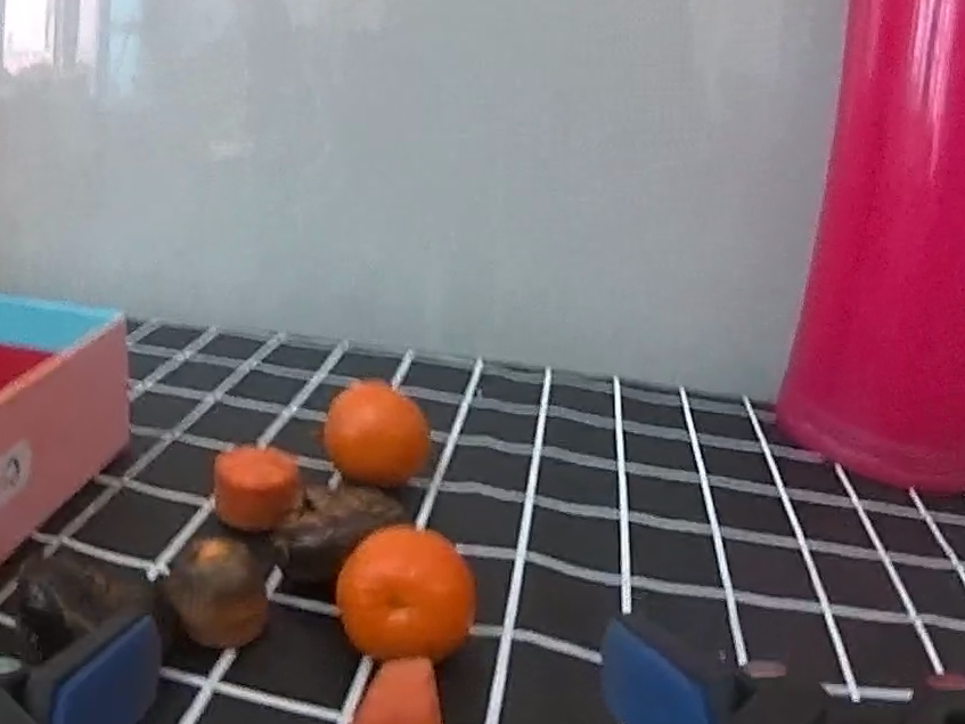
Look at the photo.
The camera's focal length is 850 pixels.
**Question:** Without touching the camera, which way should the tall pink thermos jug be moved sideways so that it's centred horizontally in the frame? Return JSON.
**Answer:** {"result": "left"}

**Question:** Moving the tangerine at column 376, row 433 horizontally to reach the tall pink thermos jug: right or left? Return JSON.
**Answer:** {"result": "right"}

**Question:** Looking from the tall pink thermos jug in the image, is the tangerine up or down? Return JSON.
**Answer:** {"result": "down"}

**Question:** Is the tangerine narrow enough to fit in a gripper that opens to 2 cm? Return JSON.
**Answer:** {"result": false}

